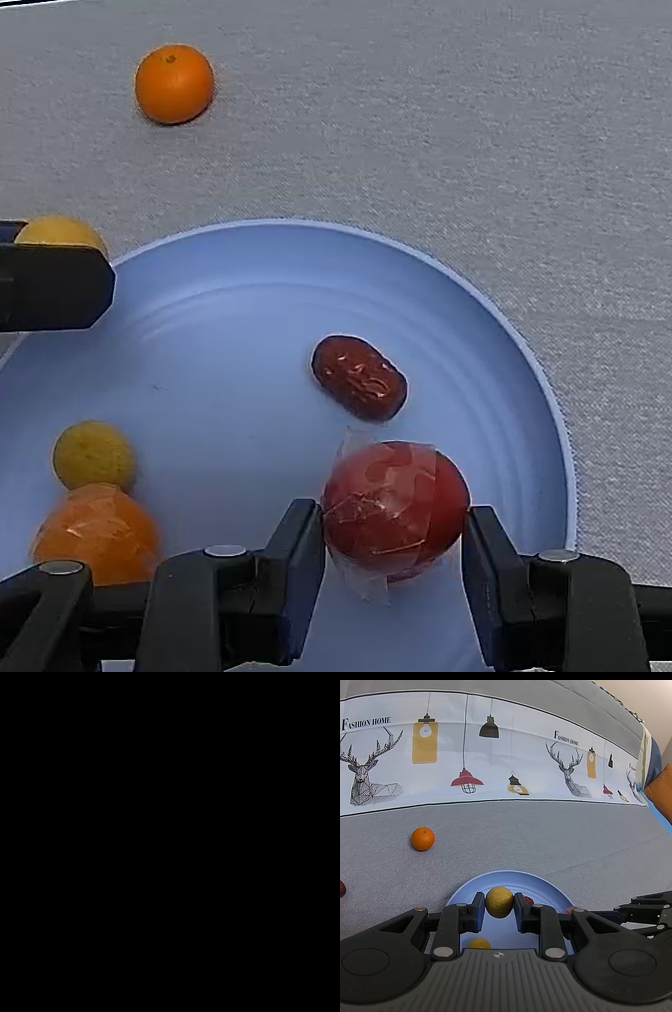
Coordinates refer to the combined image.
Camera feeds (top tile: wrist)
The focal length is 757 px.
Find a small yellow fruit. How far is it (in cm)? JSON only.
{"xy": [92, 454], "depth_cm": 22.7}
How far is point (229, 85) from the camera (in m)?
0.344
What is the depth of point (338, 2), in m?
0.372
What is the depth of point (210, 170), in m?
0.318
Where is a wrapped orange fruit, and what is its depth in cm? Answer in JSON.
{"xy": [97, 539], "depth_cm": 20.1}
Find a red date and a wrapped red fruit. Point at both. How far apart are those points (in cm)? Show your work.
Red date: pixel (359, 378), depth ≈ 23.8 cm
Wrapped red fruit: pixel (397, 512), depth ≈ 13.9 cm
Offset across the image ≈ 2.4 cm
Depth offset = 23.8 − 13.9 = 9.9 cm
Total distance = √(offset across the image² + depth offset²) = √(2.4² + 9.9²) = 10.2 cm
